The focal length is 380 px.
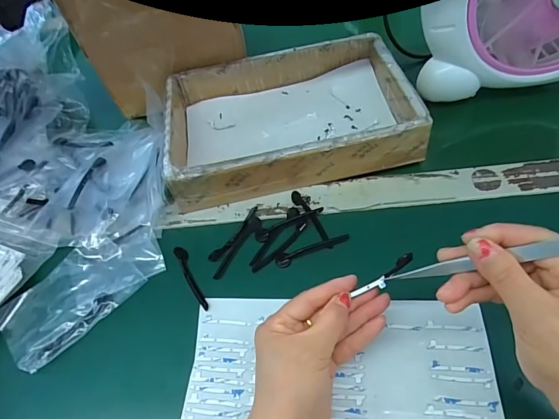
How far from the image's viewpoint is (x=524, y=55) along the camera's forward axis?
0.462 metres

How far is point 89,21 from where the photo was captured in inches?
16.52

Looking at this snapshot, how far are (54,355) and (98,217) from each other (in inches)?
5.36

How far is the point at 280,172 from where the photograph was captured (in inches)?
15.44

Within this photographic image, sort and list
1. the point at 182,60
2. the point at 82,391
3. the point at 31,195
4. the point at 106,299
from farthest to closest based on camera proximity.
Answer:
the point at 182,60 → the point at 31,195 → the point at 106,299 → the point at 82,391

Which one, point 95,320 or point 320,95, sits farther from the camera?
point 320,95

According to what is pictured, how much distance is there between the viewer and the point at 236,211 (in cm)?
40.8

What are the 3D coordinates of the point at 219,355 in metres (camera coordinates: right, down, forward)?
(-0.051, 0.124, 0.327)

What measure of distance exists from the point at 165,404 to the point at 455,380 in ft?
0.756

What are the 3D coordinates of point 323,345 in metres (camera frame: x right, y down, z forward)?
(0.029, 0.090, 0.251)

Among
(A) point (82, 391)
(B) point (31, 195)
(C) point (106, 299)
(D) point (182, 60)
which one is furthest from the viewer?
(D) point (182, 60)

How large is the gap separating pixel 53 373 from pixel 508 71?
1.820ft

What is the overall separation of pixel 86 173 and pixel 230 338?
253 millimetres

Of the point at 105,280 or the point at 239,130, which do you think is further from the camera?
the point at 239,130

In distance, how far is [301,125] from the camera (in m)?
0.443

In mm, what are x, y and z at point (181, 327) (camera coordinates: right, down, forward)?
(-87, 105, 343)

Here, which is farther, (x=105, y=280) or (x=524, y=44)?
(x=524, y=44)

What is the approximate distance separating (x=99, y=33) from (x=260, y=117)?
7.90 inches

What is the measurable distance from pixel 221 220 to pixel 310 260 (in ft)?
0.349

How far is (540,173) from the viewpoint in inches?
15.01

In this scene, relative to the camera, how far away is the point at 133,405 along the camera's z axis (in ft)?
1.026

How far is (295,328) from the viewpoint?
0.276m

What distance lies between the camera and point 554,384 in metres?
0.201
